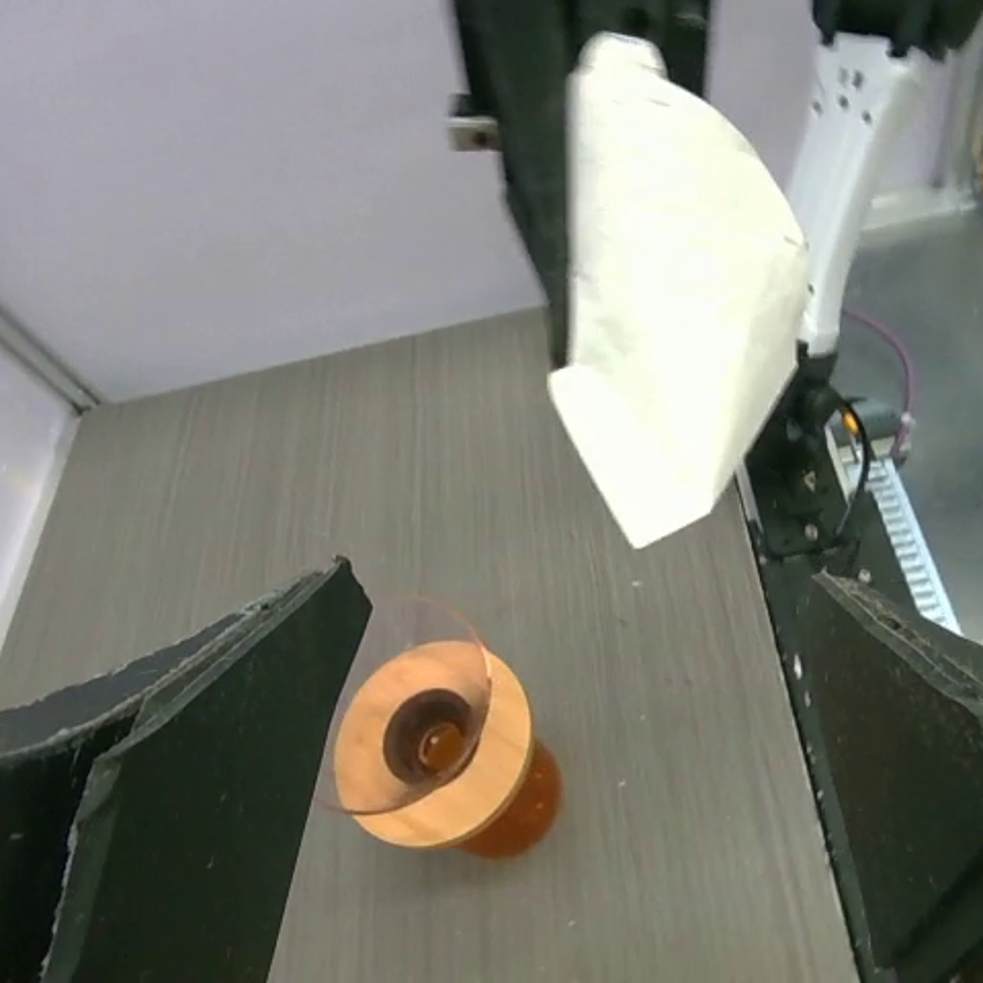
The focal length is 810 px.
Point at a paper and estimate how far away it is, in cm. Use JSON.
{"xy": [689, 257], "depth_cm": 19.7}
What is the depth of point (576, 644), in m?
0.64
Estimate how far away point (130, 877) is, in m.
0.08
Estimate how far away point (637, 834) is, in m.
0.55
